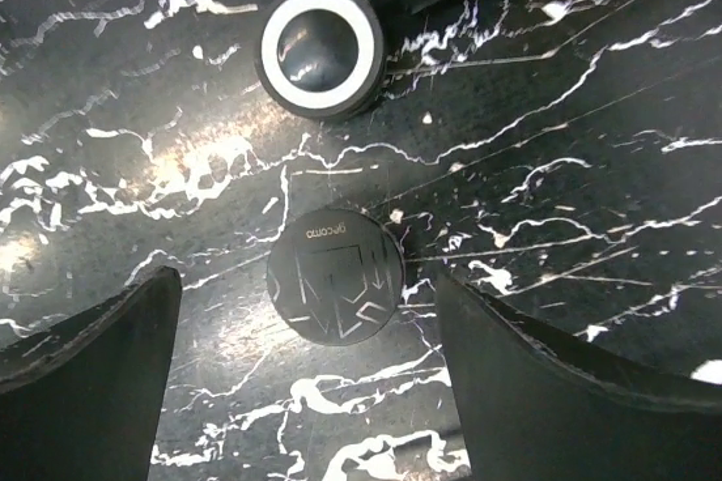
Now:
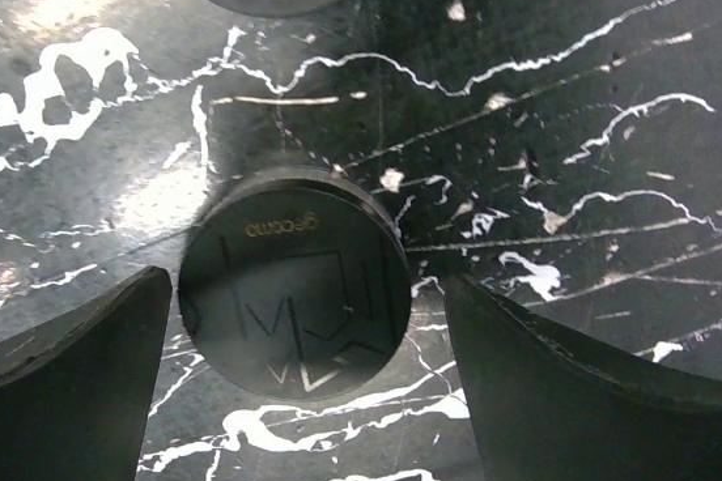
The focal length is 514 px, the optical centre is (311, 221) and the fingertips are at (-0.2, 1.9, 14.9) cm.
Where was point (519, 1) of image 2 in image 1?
[462, 112]
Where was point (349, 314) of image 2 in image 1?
[366, 284]
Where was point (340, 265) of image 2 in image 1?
[359, 253]
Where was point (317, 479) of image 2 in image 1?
[355, 437]
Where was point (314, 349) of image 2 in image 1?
[345, 308]
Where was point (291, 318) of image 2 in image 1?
[331, 288]
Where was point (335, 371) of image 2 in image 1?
[358, 323]
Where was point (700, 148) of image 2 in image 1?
[586, 190]
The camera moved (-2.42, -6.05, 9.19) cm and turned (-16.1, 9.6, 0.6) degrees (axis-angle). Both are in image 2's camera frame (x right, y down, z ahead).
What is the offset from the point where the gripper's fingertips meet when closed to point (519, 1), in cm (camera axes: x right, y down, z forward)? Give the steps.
Match in image 1: (462, 112)
Lens distortion: small
With the camera's turn undone = (462, 112) rotated by (16.1, -9.6, -0.6) degrees = (380, -47)
Disparity in x = 380 - 519 = -139 px
Pixels from centre = 380 - 311 = 69 px
Depth = (focal length × move right - pixels from centre × move ahead) / disparity = (514 × (-2.42) - 69 × 9.19) / (-139) = (-1243.88 - 634.11) / (-139) = -1877.99 / (-139) = 13.5 cm
Right of the camera = (x - centre x) × depth / focal length = (519 - 311) × 13.5 / 514 = 5.5 cm
Down from the camera = (y - centre y) × depth / focal length = (1 - 221) × 13.5 / 514 = -5.8 cm
Offset = (right, down, depth) - fingertips = (5.5, -5.8, 13.5) - (-0.2, 1.9, 14.9) = (5.7, -7.7, -1.4) cm
Between the fingers? no
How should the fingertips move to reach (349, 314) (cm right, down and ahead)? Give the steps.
Match in image 1: (366, 284)
Lens distortion: small
With the camera's turn undone = (366, 284) rotated by (16.1, -9.6, -0.6) degrees = (279, 138)
Disparity in y = 138 - 314 = -176 px
Pixels from centre = 138 - 221 = -83 px
Depth = (focal length × move down - pixels from centre × move ahead) / disparity = (514 × (-6.05) - (-83) × 9.19) / (-176) = (-3109.7 - (-762.77)) / (-176) = -2346.93 / (-176) = 13.3 cm
Right of the camera = (x - centre x) × depth / focal length = (349 - 311) × 13.3 / 514 = 1.0 cm
Down from the camera = (y - centre y) × depth / focal length = (314 - 221) × 13.3 / 514 = 2.4 cm
Offset = (right, down, depth) - fingertips = (1.0, 2.4, 13.3) - (-0.2, 1.9, 14.9) = (1.2, 0.5, -1.6) cm
Between the fingers? yes
